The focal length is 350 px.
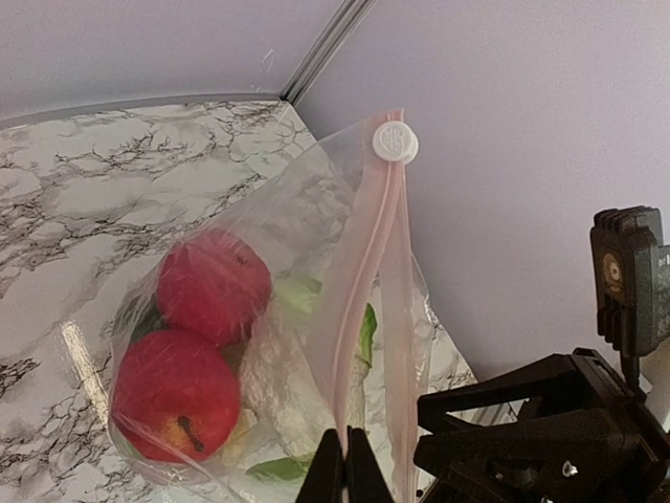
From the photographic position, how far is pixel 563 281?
0.489 meters

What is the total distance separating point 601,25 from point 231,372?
60.1cm

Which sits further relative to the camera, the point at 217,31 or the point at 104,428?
the point at 217,31

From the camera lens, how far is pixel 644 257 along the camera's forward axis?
0.090 metres

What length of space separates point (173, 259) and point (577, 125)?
20.78 inches

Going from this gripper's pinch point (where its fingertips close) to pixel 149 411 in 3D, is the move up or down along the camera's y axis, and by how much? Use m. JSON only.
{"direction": "down", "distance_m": 0.023}

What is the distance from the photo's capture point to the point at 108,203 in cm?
36.2

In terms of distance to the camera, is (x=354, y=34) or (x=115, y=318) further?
(x=354, y=34)

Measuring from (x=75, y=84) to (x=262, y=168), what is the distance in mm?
329

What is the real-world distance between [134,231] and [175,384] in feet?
0.928

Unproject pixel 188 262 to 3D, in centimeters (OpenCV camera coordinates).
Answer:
(-9.4, 0.2, 20.4)

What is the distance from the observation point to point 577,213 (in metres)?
0.448

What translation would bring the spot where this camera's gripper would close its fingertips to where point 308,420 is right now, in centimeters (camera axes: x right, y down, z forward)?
(-1.9, 3.6, 8.7)

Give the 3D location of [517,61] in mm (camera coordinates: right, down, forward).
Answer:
(267, -299, 434)

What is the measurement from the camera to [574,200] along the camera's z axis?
17.55 inches

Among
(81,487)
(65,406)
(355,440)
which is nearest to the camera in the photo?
(355,440)

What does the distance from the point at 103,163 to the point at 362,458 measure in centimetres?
47.2

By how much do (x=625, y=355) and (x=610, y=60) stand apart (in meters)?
0.479

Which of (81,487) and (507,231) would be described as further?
(507,231)

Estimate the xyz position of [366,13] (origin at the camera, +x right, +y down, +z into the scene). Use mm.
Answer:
(48, -463, 558)

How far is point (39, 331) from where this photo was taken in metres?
0.255

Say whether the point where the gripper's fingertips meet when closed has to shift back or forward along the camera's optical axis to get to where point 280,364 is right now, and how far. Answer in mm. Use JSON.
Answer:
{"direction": "forward", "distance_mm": 98}

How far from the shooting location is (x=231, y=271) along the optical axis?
211 millimetres

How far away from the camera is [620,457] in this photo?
8.8 centimetres

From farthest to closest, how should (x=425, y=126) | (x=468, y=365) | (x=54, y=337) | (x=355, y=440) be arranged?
(x=468, y=365), (x=425, y=126), (x=54, y=337), (x=355, y=440)

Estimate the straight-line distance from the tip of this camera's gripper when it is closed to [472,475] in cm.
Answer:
7.1

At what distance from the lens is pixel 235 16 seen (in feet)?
1.487
